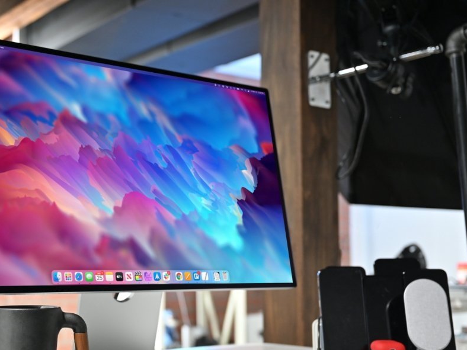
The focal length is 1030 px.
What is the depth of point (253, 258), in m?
1.639
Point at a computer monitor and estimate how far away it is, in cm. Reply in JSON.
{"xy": [101, 186], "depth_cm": 150.9}
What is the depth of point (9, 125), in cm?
145.9
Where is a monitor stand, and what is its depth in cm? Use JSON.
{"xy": [124, 337], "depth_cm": 160.3}
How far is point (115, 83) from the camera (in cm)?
157.0
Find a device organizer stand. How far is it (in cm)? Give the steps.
Position in the image: (375, 315)
Edge pixels: (320, 302), (451, 333)
Span in pixels = sqrt((451 - 320)^2 + (333 - 302)^2) = 135 px
Real span: about 22.4 cm
Depth = focal length * real span / span in pixels = 1030 * 22.4 / 135 = 170.9 cm
